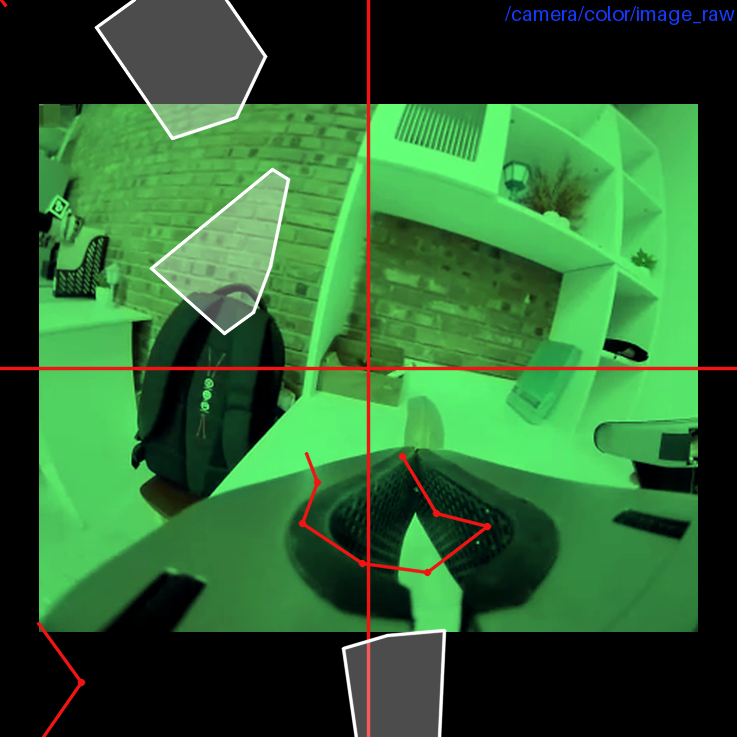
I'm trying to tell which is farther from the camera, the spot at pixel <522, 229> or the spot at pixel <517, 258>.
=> the spot at pixel <517, 258>
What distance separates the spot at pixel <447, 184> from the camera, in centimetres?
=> 35.3 centimetres
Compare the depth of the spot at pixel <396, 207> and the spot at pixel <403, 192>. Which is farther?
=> the spot at pixel <396, 207>
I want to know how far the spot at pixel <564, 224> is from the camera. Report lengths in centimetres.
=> 38.7 centimetres
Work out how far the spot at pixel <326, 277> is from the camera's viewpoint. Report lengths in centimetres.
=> 42.1 centimetres
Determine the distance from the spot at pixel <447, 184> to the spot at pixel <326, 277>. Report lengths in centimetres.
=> 31.8 centimetres
